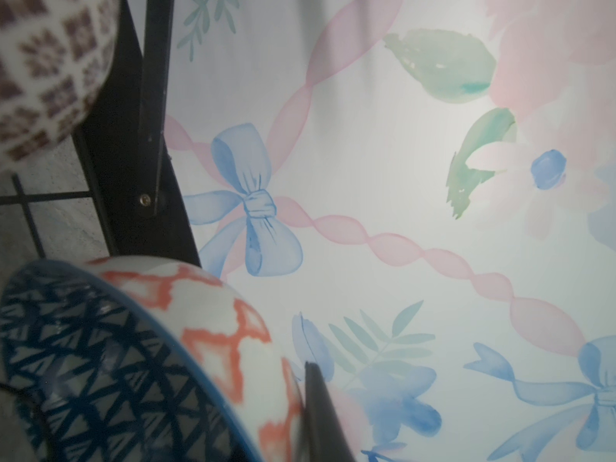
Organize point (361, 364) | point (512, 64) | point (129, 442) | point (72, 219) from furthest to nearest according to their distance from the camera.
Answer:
point (361, 364), point (512, 64), point (72, 219), point (129, 442)

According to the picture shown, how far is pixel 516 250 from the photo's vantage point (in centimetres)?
25.5

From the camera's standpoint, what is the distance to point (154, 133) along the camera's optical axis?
0.115m

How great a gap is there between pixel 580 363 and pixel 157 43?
435 millimetres

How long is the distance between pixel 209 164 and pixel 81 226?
13.2 cm

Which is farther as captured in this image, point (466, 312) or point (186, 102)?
point (466, 312)

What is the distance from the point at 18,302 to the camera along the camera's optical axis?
73mm

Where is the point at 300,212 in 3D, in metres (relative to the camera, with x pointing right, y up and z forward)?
(-0.009, 0.017, 0.251)

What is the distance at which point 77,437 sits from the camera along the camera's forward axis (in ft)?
0.298

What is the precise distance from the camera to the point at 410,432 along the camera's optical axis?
319 mm

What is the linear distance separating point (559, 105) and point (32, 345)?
352 millimetres

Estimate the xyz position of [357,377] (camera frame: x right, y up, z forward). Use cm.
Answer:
(5.6, -15.7, 30.1)

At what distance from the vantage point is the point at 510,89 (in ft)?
0.720

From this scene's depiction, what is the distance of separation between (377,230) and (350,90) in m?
0.119

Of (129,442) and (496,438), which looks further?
(496,438)

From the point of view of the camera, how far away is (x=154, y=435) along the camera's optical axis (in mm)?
99

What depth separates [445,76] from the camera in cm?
21.7
